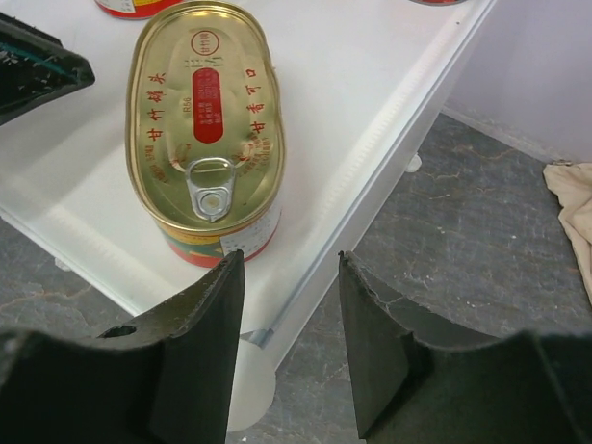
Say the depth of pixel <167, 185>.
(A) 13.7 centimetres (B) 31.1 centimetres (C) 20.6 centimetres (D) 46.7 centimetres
A
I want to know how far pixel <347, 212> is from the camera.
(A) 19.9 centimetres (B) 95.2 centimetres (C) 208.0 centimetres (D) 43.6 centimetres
A
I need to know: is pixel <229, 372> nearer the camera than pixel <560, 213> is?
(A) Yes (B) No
A
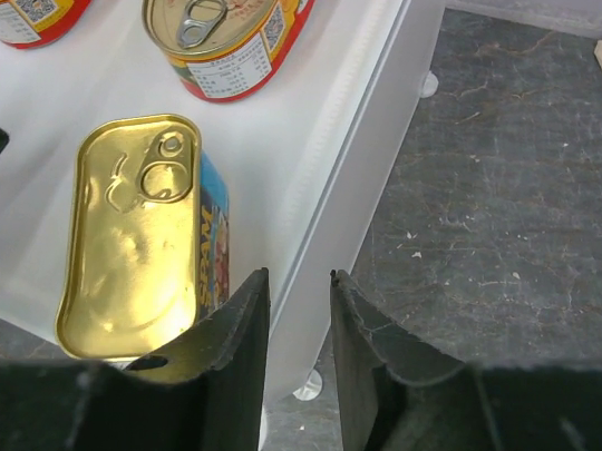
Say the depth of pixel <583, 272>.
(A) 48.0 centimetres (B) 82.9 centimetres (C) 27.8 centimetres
A
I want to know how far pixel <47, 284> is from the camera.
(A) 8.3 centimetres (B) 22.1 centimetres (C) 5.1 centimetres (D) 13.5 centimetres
B
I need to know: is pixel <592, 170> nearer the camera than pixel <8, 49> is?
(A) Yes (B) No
B
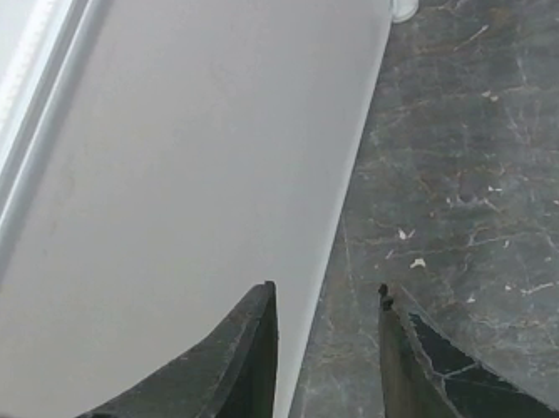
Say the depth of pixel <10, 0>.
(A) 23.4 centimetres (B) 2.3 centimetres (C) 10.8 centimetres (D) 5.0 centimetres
A
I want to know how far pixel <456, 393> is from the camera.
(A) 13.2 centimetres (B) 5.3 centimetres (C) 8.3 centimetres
C
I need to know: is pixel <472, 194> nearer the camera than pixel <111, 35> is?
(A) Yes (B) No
B
